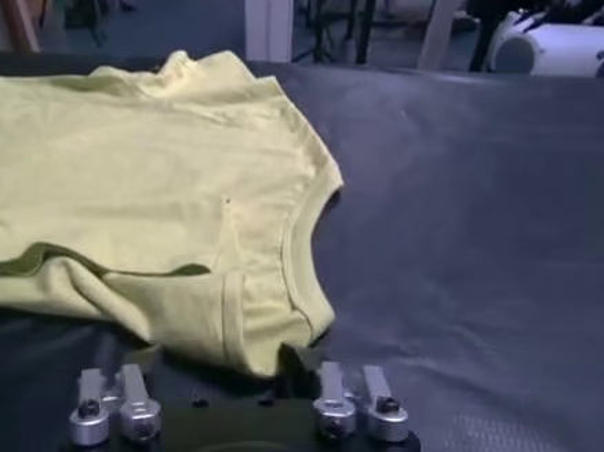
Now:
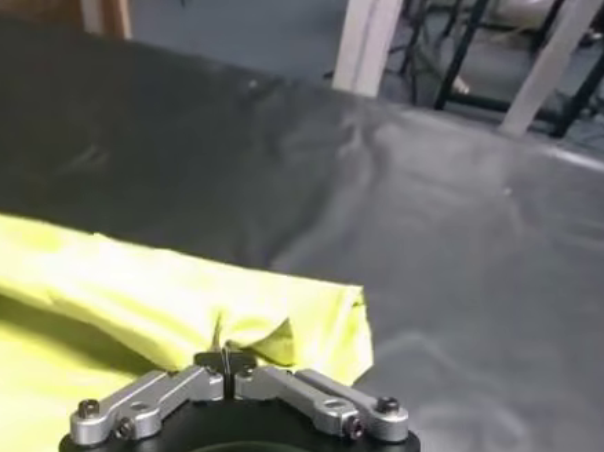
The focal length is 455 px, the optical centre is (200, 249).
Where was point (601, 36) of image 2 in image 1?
[480, 20]
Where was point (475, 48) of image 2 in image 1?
[375, 44]
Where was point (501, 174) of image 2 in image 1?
[397, 102]
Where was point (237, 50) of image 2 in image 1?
hidden
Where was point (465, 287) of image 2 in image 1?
[379, 193]
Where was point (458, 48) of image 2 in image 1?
[360, 45]
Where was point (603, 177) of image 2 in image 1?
[485, 91]
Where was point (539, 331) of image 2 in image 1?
[451, 215]
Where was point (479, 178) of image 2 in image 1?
[378, 108]
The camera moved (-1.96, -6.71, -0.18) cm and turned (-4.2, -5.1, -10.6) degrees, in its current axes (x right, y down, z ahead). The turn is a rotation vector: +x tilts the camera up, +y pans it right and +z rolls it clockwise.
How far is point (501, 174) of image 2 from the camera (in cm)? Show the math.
Match in image 1: (397, 102)
Lens distortion: small
With the camera's turn undone = (397, 102) rotated by (4.2, 5.1, 10.6) degrees = (482, 102)
Disparity in y = 102 - 174 = -72 px
Pixels from centre = 102 - 249 = -147 px
Depth = (focal length * move down - pixels from centre * move ahead) / disparity = (455 * (-6.71) - (-147) * (-0.18)) / (-72) = (-3053.05 - 26.46) / (-72) = -3079.51 / (-72) = 42.8 cm
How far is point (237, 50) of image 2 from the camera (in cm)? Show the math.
Match in image 1: hidden, so can't triangulate
Estimated depth ≈ 256.5 cm
